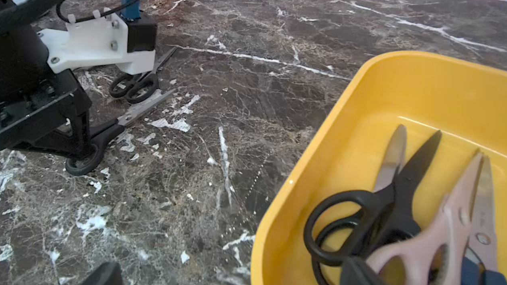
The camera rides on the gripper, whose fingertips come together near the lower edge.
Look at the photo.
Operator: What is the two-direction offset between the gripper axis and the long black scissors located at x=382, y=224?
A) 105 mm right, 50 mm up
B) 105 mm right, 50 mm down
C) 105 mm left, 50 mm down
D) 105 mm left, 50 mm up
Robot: B) 105 mm right, 50 mm down
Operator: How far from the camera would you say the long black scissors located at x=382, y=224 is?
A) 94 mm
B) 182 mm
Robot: B) 182 mm
